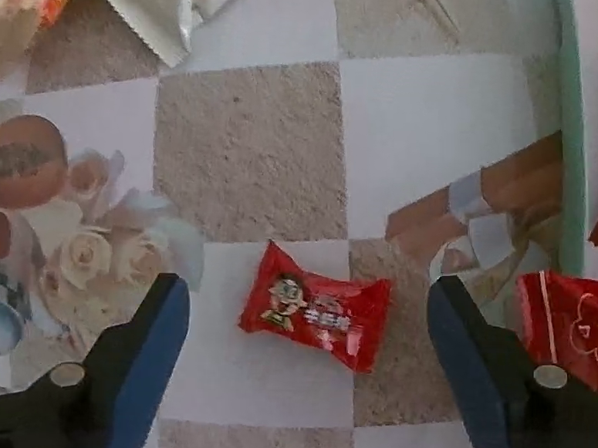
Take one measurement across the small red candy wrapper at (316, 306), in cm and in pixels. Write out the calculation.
Physical span ≈ 4.1 cm
Edges: (253, 283), (383, 331)
Span in the image = √((383 - 253)² + (331 - 283)²) = 139 px
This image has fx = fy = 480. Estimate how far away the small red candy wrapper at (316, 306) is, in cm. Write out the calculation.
Distance from the camera = focal length × physical span / span in the image = 480 × 4.1 / 139 = 14.2 cm
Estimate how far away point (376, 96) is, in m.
0.158
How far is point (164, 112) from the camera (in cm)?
16.6
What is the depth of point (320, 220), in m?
0.150
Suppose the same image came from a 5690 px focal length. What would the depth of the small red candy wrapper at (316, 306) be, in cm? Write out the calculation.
Distance from the camera = focal length × physical span / span in the image = 5690 × 4.1 / 139 = 167.8 cm
